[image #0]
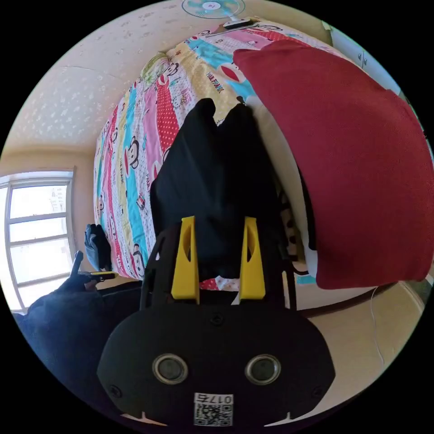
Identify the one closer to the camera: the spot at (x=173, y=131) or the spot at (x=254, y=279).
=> the spot at (x=254, y=279)
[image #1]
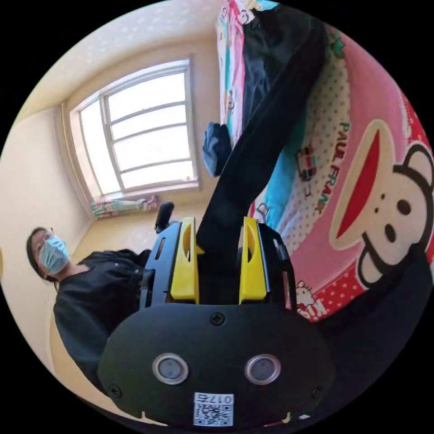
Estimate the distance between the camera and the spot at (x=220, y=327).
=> 4.1 cm
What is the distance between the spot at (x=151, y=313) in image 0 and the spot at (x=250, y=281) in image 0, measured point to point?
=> 5.4 cm
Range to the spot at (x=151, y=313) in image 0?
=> 4.5 cm
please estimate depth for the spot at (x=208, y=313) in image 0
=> 4.6 cm
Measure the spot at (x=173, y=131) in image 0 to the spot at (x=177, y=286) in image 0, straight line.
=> 32.5 cm
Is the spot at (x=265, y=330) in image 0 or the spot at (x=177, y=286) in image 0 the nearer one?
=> the spot at (x=265, y=330) in image 0
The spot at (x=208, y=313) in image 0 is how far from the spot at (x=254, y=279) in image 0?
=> 3.4 cm
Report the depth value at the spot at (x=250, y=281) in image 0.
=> 6.6 cm
